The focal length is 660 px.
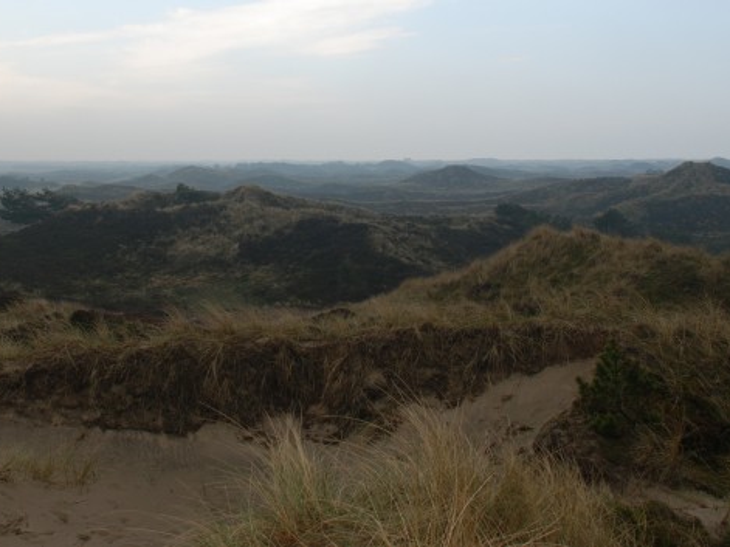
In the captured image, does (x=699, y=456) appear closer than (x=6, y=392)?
Yes

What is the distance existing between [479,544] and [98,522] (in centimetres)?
315

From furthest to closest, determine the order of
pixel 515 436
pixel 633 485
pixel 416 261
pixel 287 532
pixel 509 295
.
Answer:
pixel 416 261
pixel 509 295
pixel 515 436
pixel 633 485
pixel 287 532

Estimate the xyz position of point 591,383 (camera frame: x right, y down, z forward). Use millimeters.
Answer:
(2104, 1029, 6273)

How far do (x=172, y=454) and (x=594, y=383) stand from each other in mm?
4078

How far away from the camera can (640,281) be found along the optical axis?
682 inches

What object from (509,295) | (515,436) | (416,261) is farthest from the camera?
(416,261)

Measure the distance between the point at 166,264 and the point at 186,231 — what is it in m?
5.85

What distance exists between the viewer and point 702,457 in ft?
17.2

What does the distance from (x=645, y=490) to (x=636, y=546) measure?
151cm

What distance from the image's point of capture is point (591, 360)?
722cm

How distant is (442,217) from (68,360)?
174 feet

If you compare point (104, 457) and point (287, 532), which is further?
point (104, 457)

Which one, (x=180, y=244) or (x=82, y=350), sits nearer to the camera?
(x=82, y=350)

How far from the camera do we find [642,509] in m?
4.05

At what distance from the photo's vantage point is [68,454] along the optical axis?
6002mm

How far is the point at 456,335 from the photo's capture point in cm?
787

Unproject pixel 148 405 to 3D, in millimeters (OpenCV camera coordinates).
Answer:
(-2332, 1415, 6938)

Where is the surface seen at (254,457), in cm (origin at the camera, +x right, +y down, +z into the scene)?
(-109, 181, 641)

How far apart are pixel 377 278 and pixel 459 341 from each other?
29.5 metres

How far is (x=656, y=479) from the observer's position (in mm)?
5000

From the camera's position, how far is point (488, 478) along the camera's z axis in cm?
350

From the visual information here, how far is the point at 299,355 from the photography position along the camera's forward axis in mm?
7450
